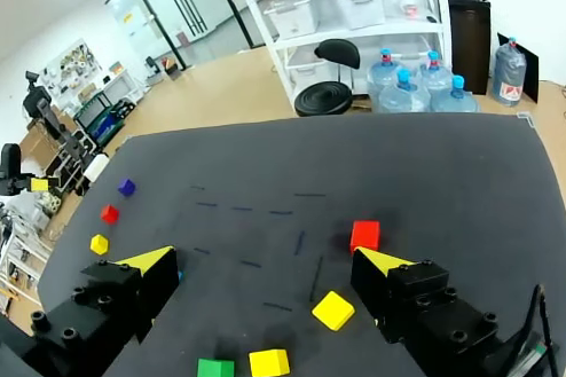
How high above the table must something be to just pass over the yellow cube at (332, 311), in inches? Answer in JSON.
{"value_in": 1.2}
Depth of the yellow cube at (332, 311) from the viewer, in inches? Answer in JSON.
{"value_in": 7.7}
